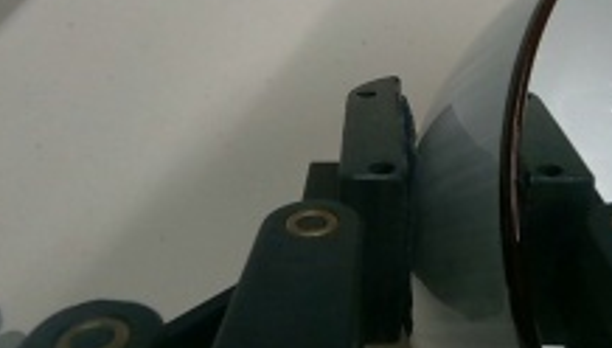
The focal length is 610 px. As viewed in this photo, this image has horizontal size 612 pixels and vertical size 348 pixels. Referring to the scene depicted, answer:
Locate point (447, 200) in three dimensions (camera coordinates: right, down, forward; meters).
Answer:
(0.021, 0.004, 0.088)

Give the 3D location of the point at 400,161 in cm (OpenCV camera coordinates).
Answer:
(1.4, -0.2, 8.6)

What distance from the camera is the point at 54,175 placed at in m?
0.131

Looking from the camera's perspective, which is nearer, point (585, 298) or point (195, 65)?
point (585, 298)

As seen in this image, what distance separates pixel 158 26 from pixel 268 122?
3.2 centimetres

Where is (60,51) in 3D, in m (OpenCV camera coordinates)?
(-0.051, -0.026, 0.137)

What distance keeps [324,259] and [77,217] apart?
0.077 m

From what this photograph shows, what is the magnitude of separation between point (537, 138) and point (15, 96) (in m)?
0.104

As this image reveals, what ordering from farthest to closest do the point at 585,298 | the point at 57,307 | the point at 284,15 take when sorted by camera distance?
the point at 284,15 → the point at 57,307 → the point at 585,298

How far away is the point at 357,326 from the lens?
0.202ft

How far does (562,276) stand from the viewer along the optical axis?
0.078 metres

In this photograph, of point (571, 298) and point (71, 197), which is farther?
point (71, 197)

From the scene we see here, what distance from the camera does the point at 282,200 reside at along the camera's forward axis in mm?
139

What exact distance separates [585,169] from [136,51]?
0.100 metres

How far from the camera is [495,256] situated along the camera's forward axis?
76 millimetres

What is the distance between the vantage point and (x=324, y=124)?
14.5 centimetres

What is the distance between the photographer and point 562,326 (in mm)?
78

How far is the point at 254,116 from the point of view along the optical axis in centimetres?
14.2

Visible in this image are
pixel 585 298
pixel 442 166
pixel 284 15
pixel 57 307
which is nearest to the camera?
pixel 585 298

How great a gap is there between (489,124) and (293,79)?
7.0 cm

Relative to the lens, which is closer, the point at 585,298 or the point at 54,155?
the point at 585,298

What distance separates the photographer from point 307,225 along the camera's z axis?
0.078m
